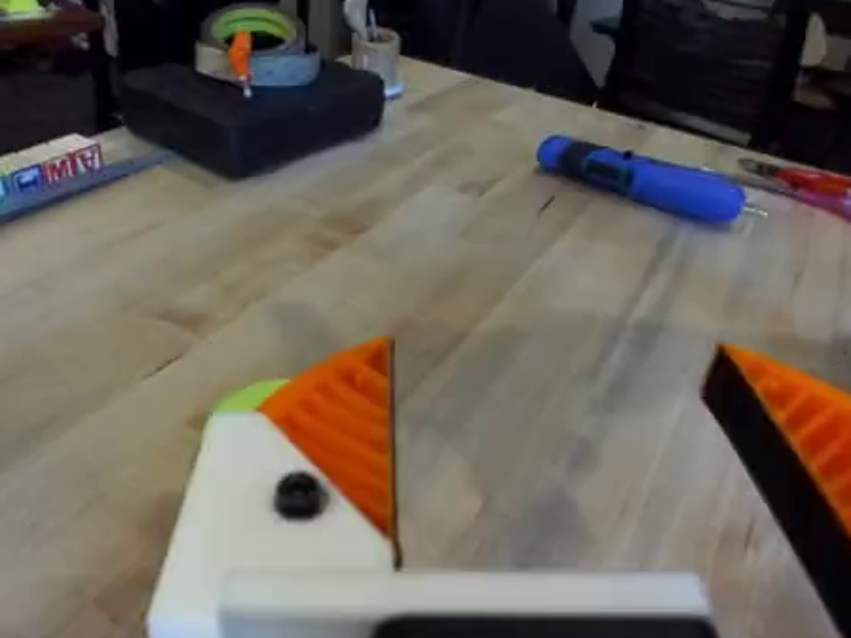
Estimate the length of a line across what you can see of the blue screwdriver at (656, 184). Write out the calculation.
Real span ~ 20.1 cm
Endpoints: (538, 156), (741, 205)
Span in the image = sqrt((741 - 538)**2 + (205 - 156)**2) = 209 px
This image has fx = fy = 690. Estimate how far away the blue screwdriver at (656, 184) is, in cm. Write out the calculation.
Distance from the camera = focal length * real span / span in the image = 690 * 20.1 / 209 = 66.4 cm
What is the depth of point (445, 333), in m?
0.485
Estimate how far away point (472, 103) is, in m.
0.903
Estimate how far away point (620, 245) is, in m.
0.622
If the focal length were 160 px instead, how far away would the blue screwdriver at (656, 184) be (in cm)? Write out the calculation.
Distance from the camera = focal length * real span / span in the image = 160 * 20.1 / 209 = 15.4 cm
